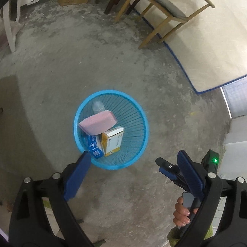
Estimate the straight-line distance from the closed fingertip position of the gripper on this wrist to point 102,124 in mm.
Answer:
256

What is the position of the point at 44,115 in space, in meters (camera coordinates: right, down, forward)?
(-0.370, -0.035, 0.459)

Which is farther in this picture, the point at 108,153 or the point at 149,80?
the point at 149,80

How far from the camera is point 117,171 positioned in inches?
22.32

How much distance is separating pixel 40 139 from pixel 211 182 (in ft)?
1.914

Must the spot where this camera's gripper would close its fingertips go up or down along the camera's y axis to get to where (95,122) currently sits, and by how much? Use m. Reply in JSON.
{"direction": "up", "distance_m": 0.035}

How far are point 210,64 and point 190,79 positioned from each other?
283 millimetres

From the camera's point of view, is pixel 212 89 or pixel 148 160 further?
pixel 212 89

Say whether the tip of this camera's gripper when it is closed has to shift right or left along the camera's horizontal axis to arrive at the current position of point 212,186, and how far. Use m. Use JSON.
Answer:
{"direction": "right", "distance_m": 0.046}

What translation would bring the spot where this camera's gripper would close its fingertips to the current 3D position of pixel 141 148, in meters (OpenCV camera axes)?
(0.049, 0.051, 0.255)

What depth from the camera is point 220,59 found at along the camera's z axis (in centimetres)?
62.2

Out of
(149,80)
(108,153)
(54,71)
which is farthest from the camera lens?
(149,80)

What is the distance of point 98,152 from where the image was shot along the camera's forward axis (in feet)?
1.234

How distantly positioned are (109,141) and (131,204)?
1.473 ft

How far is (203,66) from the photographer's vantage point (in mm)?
795

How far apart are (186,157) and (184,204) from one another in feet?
0.646

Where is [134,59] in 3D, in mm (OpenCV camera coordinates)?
(67, -449, 731)

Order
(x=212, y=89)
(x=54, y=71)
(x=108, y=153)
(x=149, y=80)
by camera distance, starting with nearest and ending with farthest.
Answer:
(x=108, y=153), (x=54, y=71), (x=149, y=80), (x=212, y=89)

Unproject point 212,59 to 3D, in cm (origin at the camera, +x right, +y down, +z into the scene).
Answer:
(77.0, -57.0, 68.4)

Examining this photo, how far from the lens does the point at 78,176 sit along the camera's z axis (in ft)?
0.273

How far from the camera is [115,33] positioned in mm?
707

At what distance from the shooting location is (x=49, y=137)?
0.455 meters

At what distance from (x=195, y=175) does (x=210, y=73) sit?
1140 millimetres

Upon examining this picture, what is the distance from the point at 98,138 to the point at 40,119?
0.315 meters

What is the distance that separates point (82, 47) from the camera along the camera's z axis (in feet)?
1.906

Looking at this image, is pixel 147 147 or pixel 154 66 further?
pixel 154 66

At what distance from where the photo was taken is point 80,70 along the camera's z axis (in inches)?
22.07
